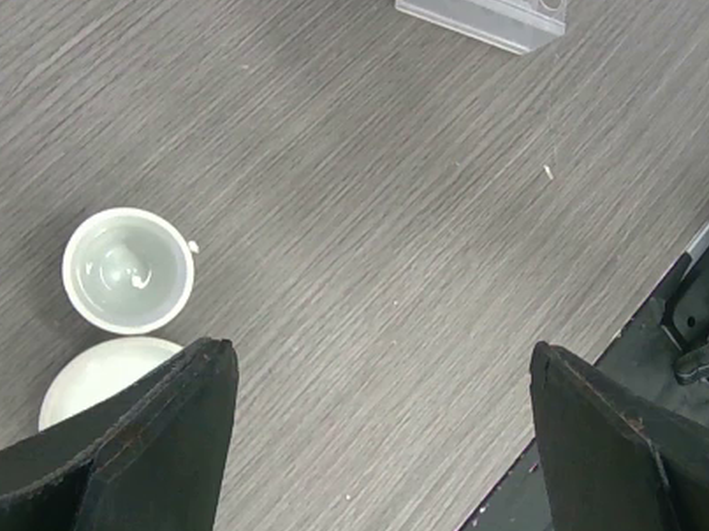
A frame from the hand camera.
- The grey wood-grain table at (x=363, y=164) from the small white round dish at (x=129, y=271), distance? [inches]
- 4.7 inches
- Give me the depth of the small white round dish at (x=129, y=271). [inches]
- 10.4 inches
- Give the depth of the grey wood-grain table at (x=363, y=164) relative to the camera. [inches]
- 12.8 inches
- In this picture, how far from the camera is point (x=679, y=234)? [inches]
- 15.5 inches
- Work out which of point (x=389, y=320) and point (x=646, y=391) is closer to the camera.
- point (x=389, y=320)
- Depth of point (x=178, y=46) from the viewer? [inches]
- 11.7 inches
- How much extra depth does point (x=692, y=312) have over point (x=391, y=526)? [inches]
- 2.2 inches
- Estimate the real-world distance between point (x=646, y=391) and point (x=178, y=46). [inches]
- 11.9 inches
